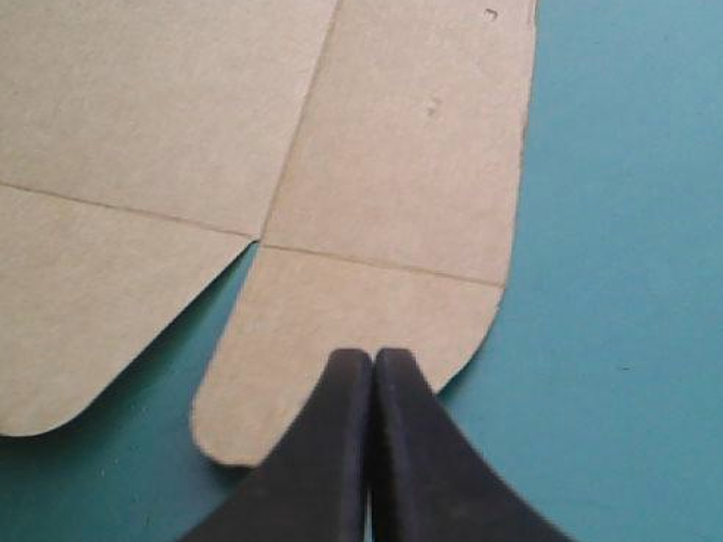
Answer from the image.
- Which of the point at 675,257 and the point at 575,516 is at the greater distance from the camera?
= point at 675,257
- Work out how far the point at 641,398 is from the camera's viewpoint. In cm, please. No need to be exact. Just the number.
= 26
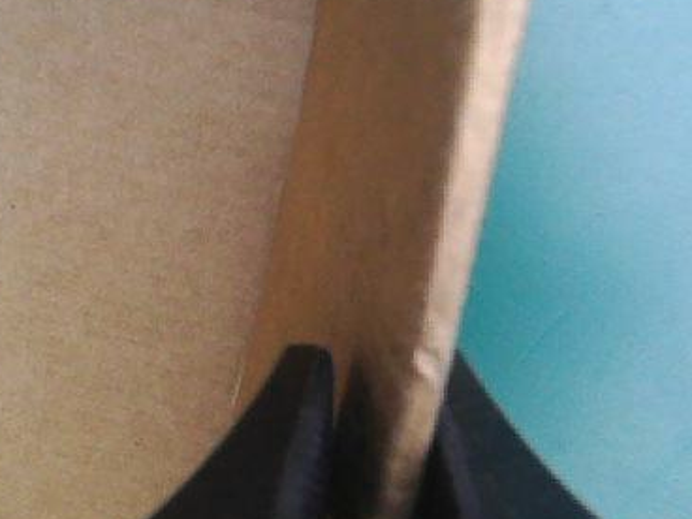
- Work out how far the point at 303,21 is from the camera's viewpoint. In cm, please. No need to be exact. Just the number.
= 18
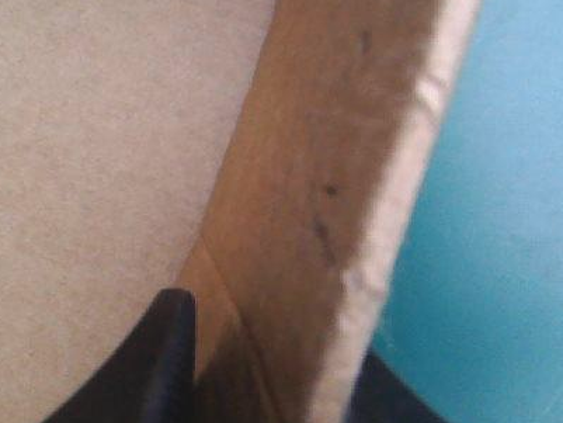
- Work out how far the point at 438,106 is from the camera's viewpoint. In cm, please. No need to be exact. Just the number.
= 8
